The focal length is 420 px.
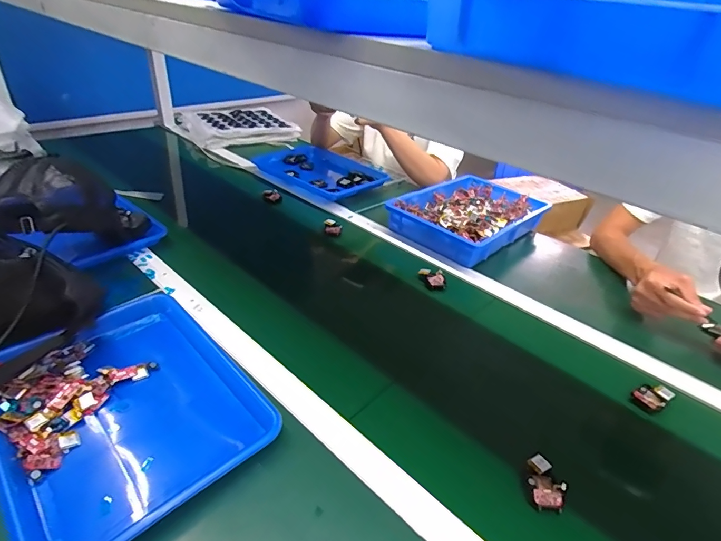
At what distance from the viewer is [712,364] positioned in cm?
69.4

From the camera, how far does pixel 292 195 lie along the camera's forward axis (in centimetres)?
102.5

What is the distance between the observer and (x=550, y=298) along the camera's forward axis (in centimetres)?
85.4

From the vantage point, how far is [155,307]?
0.635m

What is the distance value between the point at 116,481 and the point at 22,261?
0.990 feet

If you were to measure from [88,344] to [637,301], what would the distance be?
0.861 meters

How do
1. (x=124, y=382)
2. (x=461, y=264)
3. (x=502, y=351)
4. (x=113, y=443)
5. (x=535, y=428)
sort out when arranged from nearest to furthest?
(x=113, y=443)
(x=124, y=382)
(x=461, y=264)
(x=535, y=428)
(x=502, y=351)

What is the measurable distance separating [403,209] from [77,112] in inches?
64.01

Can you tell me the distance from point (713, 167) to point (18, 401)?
68.3cm

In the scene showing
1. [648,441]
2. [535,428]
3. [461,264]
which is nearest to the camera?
[461,264]

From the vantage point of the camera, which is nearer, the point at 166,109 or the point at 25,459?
the point at 25,459

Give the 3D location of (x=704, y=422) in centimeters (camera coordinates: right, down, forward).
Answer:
(45.9, 20.3, 55.4)

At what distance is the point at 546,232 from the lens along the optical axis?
86.52 inches

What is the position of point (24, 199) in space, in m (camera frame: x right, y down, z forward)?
(-0.456, -0.097, 0.569)

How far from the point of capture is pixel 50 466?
0.432 m

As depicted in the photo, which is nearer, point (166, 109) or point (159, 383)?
point (159, 383)

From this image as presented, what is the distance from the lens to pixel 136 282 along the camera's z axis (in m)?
0.704

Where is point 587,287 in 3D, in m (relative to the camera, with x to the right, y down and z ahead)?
(0.467, 0.034, 0.854)

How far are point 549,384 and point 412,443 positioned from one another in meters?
0.798

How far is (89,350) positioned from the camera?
0.566 meters

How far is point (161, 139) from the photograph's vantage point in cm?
136.9

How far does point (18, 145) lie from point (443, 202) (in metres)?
0.891

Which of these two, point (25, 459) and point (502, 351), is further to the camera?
point (502, 351)
